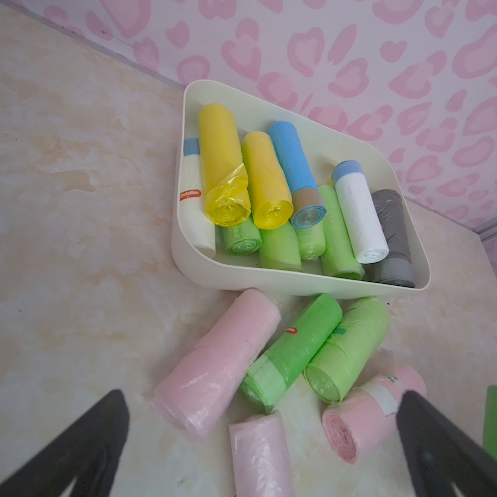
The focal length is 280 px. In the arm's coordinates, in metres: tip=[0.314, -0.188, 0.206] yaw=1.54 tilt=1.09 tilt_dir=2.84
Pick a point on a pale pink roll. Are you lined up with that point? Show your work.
Pale pink roll: pixel (192, 397)
Where the gripper would land, going straight down: (159, 422)
Offset right in the image: about 0.016 m
Offset up in the image: about 0.015 m
Image right, in the arm's axes = (cos(yaw), sin(yaw)) = (cos(1.54), sin(1.54)) = (0.031, 1.000)
Image up, in the arm's axes = (-sin(yaw), cos(yaw)) = (-1.000, 0.031)
Move = offset right * image right + offset up * image up = 0.016 * (0.031, 1.000) + 0.015 * (-1.000, 0.031) = (-0.015, 0.016) m
New position = tip + move = (0.314, -0.188) + (-0.015, 0.016) = (0.299, -0.172) m
Length of the move = sqrt((-0.015)^2 + 0.016^2) = 0.022 m
Lined up (within 0.02 m)? 0.022 >= 0.02, so no
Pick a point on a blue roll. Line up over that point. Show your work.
Blue roll: pixel (308, 202)
Where the gripper would land, going straight down: (159, 422)
Offset right in the image: about 0.116 m
Offset up in the image: about 0.209 m
Image right, in the arm's axes = (cos(yaw), sin(yaw)) = (cos(1.54), sin(1.54)) = (0.031, 1.000)
Image up, in the arm's axes = (-sin(yaw), cos(yaw)) = (-1.000, 0.031)
Move = offset right * image right + offset up * image up = 0.116 * (0.031, 1.000) + 0.209 * (-1.000, 0.031) = (-0.205, 0.122) m
New position = tip + move = (0.314, -0.188) + (-0.205, 0.122) = (0.109, -0.066) m
Length of the move = sqrt((-0.205)^2 + 0.122^2) = 0.239 m
Lined up to begin with (within 0.02 m)? 0.239 >= 0.02, so no
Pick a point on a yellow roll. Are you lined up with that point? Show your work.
Yellow roll: pixel (225, 178)
Where the gripper would land, going straight down: (159, 422)
Offset right in the image: about 0.015 m
Offset up in the image: about 0.205 m
Image right, in the arm's axes = (cos(yaw), sin(yaw)) = (cos(1.54), sin(1.54)) = (0.031, 1.000)
Image up, in the arm's axes = (-sin(yaw), cos(yaw)) = (-1.000, 0.031)
Move = offset right * image right + offset up * image up = 0.015 * (0.031, 1.000) + 0.205 * (-1.000, 0.031) = (-0.205, 0.021) m
New position = tip + move = (0.314, -0.188) + (-0.205, 0.021) = (0.109, -0.167) m
Length of the move = sqrt((-0.205)^2 + 0.021^2) = 0.206 m
Lined up (within 0.02 m)? 0.206 >= 0.02, so no
